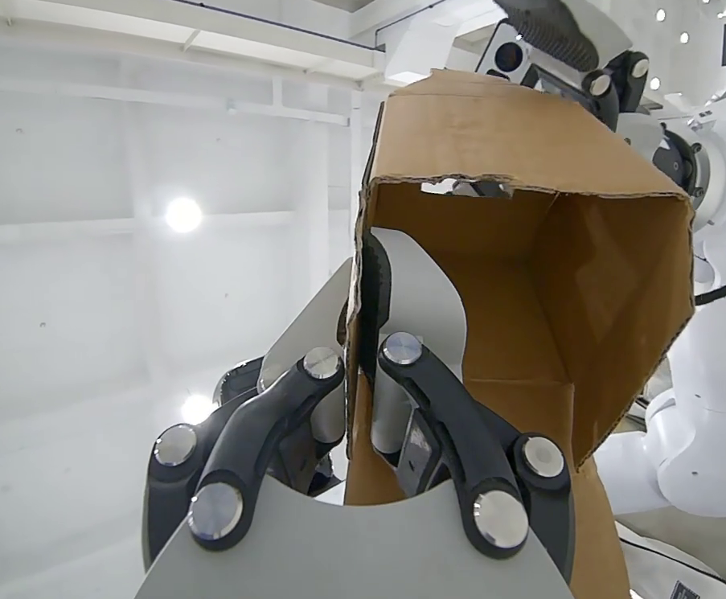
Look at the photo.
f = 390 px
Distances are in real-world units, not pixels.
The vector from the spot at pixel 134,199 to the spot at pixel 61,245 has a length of 0.82 m.
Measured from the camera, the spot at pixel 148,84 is 3.90 m away.
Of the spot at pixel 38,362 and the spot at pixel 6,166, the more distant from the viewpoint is the spot at pixel 38,362.
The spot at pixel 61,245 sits 3.92 m from the camera.
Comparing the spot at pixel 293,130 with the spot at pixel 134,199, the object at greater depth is the spot at pixel 293,130.
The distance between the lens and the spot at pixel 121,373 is 4.59 m.
